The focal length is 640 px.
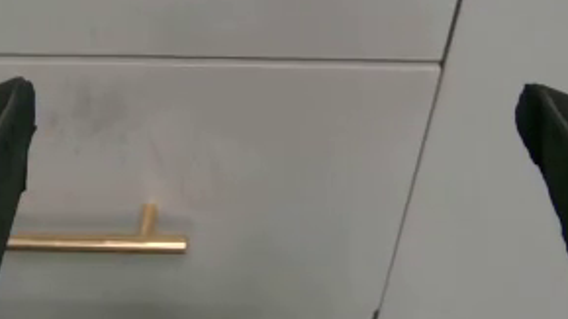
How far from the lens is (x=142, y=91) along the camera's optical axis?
315mm

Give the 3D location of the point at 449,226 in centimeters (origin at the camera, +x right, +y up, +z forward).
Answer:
(10.2, -4.1, 41.2)

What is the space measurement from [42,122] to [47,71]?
36 mm

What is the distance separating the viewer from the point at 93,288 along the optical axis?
44.8cm

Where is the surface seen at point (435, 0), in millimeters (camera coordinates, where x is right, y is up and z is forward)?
(67, 71, 288)

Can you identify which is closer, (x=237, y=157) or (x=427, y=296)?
(x=237, y=157)

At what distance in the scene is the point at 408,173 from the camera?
372 millimetres

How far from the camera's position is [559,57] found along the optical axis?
316 mm

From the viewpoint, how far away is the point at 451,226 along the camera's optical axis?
41.2cm

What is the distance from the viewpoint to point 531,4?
29.3cm

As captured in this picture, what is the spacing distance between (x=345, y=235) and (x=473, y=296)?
0.421 feet

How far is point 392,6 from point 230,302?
10.40 inches

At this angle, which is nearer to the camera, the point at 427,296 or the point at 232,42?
the point at 232,42

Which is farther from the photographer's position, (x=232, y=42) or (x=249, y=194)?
(x=249, y=194)

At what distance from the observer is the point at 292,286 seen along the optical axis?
0.46 m

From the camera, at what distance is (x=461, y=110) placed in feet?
1.11

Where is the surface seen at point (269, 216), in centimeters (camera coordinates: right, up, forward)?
(-1.0, -3.4, 39.5)

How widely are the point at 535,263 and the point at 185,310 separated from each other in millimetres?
246

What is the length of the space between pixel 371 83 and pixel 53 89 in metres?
0.16

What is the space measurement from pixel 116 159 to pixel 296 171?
10.1 centimetres

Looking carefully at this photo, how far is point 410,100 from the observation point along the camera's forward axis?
33.1cm
